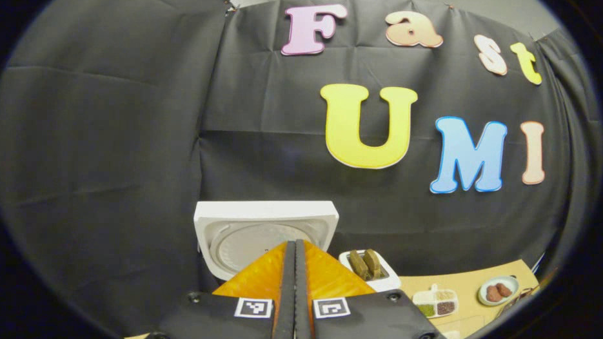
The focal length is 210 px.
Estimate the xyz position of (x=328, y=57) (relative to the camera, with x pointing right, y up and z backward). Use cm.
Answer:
(11.9, 52.9, -74.0)

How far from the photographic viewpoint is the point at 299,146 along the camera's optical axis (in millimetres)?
769

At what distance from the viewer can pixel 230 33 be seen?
0.863 meters

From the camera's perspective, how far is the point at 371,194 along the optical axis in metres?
0.723

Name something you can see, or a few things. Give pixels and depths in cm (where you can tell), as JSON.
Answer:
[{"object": "white rice cooker", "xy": [266, 231]}, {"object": "white toaster", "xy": [370, 269], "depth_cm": 47.8}]

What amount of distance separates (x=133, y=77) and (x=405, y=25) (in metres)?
1.144

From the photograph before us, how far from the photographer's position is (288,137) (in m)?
0.777

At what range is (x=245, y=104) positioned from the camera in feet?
2.694

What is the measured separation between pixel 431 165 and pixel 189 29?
126.8cm

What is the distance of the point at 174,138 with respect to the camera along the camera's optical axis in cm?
71.6

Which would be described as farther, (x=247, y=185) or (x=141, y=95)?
(x=247, y=185)

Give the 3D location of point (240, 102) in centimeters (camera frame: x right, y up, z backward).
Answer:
(-26.9, 33.1, -82.7)

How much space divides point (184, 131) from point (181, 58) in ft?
1.247

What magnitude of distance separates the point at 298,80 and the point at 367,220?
688 mm

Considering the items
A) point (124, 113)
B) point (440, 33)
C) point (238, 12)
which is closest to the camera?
point (124, 113)

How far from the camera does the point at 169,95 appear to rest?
0.658m

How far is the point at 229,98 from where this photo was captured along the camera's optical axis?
837 millimetres

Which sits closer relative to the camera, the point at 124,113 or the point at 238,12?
the point at 124,113
